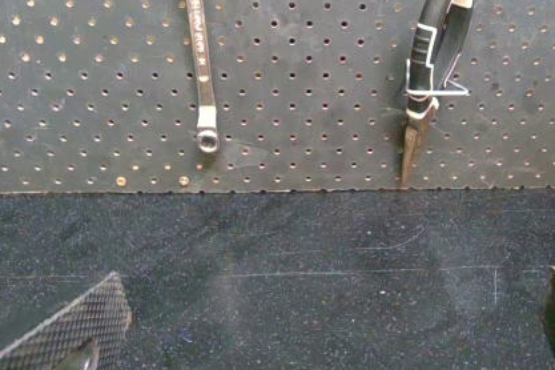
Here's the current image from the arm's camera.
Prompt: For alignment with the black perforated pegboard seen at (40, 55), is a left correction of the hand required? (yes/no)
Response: yes

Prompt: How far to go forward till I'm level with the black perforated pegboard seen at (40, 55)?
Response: 22.6 centimetres ahead.

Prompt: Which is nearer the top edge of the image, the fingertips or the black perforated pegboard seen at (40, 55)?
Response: The black perforated pegboard seen at (40, 55) is closer to the top edge than the fingertips.

